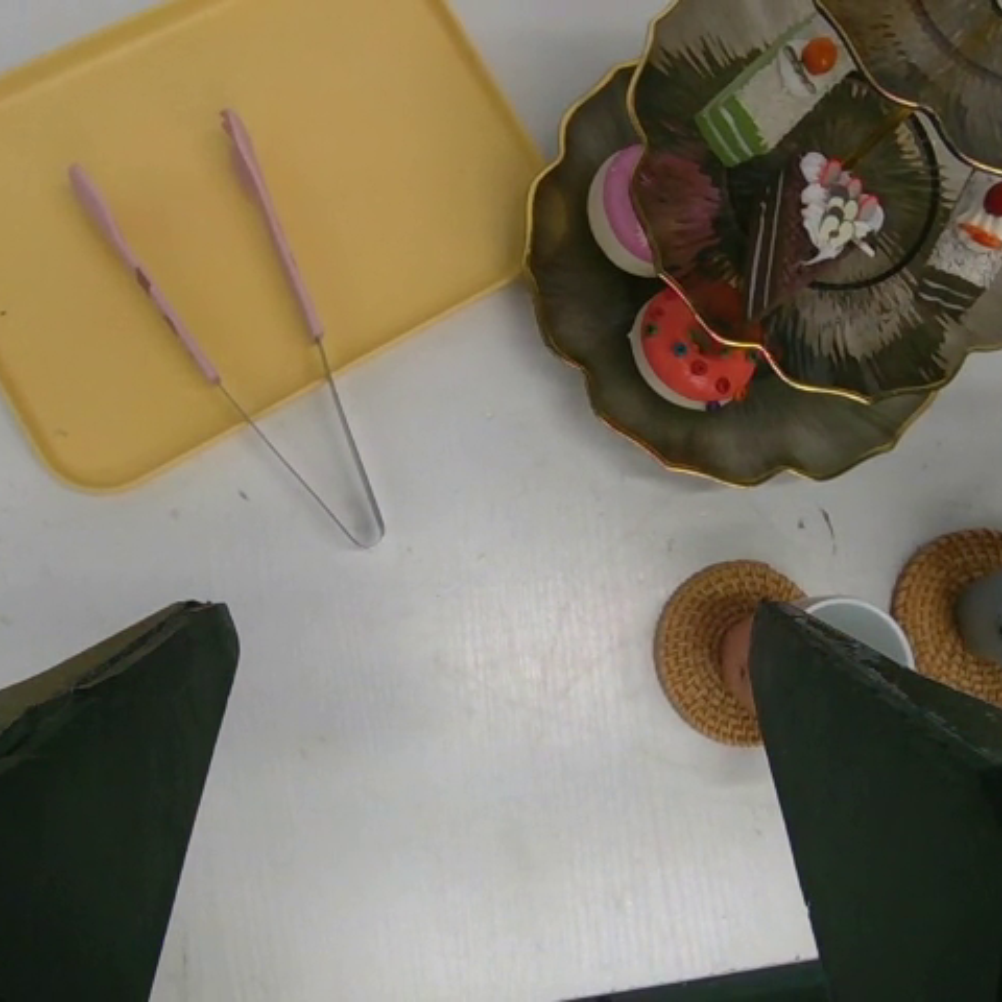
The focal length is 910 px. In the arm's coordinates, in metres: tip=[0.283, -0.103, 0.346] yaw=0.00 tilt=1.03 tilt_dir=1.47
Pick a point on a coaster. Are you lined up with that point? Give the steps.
Coaster: at (719, 595)
Where the gripper would land, going straight down: (393, 639)
Gap right in the image: about 0.175 m
Gap up in the image: about 0.023 m
Image right, in the arm's axes = (cos(yaw), sin(yaw)) = (cos(0.00), sin(0.00)) = (1.000, 0.000)
Image up, in the arm's axes = (-sin(yaw), cos(yaw)) = (0.000, 1.000)
Move = gap right * image right + gap up * image up = 0.175 * (1.000, 0.000) + 0.023 * (0.000, 1.000) = (0.175, 0.023) m
Target = tip + move = (0.283, -0.103) + (0.175, 0.023) = (0.458, -0.080) m
Distance to move = sqrt(0.175^2 + 0.023^2) = 0.177 m
Lined up (within 0.02 m)? 0.177 >= 0.02, so no
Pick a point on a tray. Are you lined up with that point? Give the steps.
Tray: at (399, 151)
Where the gripper would land, going straight down: (393, 639)
Gap right in the image: about -0.003 m
Gap up in the image: about 0.264 m
Image right, in the arm's axes = (cos(yaw), sin(yaw)) = (cos(0.00), sin(0.00)) = (1.000, 0.000)
Image up, in the arm's axes = (-sin(yaw), cos(yaw)) = (0.000, 1.000)
Move = gap right * image right + gap up * image up = -0.003 * (1.000, 0.000) + 0.264 * (0.000, 1.000) = (-0.003, 0.264) m
Target = tip + move = (0.283, -0.103) + (-0.003, 0.264) = (0.280, 0.161) m
Distance to move = sqrt((-0.003)^2 + 0.264^2) = 0.264 m
Lined up (within 0.02 m)? 0.264 >= 0.02, so no
